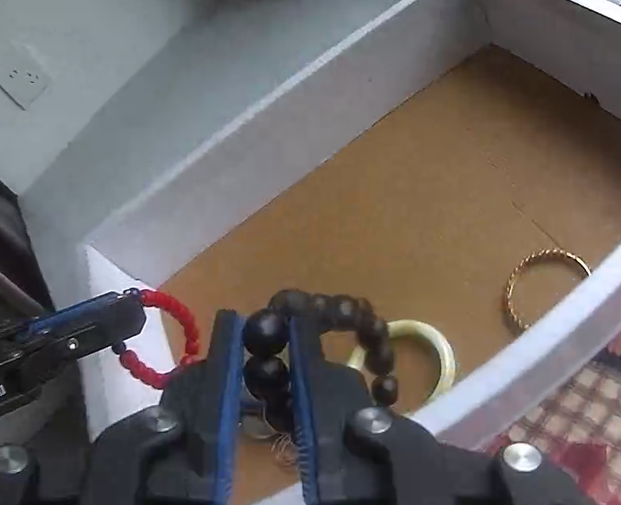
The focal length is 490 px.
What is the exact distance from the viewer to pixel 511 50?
1.429 feet

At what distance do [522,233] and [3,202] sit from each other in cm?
86.6

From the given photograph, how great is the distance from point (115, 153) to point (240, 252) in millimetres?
394

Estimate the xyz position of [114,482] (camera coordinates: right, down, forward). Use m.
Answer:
(-0.029, 0.037, 0.065)

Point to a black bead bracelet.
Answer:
(350, 317)

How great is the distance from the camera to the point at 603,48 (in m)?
0.308

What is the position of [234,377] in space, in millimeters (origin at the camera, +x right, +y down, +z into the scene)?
(-15, 26, 99)

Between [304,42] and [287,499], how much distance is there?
1.975ft

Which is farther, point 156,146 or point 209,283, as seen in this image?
point 156,146

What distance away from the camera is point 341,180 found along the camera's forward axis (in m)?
0.458

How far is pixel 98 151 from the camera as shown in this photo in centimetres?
77.1

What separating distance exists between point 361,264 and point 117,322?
22.7 cm

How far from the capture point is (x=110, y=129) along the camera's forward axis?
0.793 metres

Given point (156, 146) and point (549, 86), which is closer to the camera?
point (549, 86)

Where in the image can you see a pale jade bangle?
(430, 348)

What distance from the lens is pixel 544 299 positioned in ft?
1.021

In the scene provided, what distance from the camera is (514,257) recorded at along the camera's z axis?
33.9cm

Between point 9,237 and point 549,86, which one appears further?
point 9,237

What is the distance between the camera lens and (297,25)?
68.7cm
